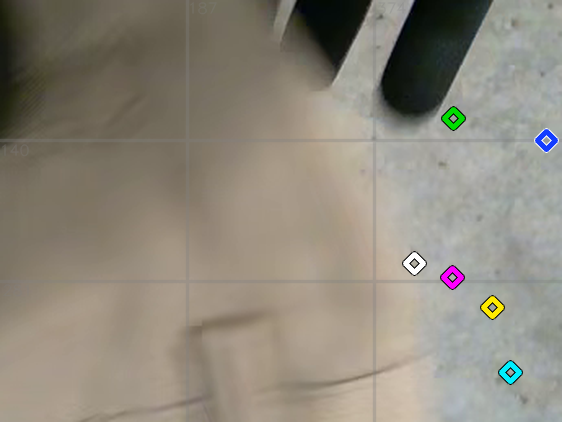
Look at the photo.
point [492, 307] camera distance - 0.554 meters
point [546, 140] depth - 0.526 meters
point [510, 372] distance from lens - 0.554 meters
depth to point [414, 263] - 0.573 meters
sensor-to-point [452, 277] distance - 0.563 meters
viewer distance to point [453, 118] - 0.550 meters
